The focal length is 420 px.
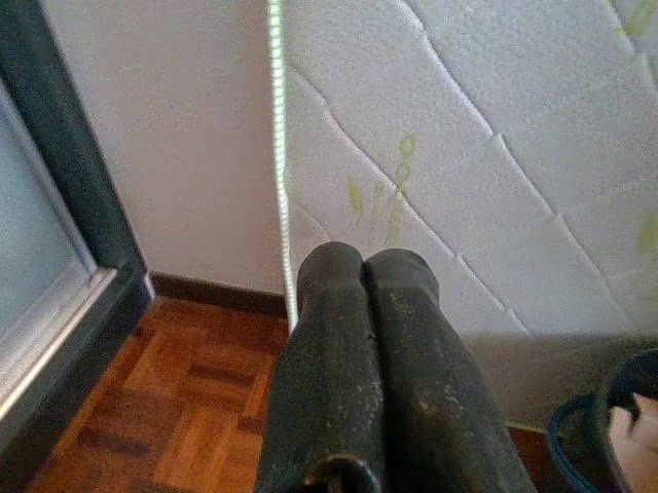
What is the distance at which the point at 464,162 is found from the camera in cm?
38.7

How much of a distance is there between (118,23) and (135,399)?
588 mm

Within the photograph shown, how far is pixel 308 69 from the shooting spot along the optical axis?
35.5 cm

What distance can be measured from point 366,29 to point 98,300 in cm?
67.6

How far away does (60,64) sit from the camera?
1.765 ft

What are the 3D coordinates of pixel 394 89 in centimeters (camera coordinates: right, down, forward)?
(5.4, -13.4, 35.3)

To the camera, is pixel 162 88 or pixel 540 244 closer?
pixel 540 244

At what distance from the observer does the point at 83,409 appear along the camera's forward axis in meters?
0.70

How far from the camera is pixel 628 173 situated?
363 mm

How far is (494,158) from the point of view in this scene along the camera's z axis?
37.8 centimetres

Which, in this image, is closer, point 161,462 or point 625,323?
point 625,323

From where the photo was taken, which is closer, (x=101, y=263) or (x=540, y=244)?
(x=540, y=244)

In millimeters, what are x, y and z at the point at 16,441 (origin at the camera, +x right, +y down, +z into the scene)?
(-457, 282, 600)

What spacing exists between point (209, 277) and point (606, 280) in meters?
0.65

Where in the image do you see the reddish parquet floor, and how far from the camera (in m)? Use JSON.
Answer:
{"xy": [175, 390], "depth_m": 0.733}

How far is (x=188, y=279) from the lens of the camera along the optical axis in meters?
0.82

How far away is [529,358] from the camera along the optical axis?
562 mm

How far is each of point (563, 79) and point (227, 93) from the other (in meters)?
0.38
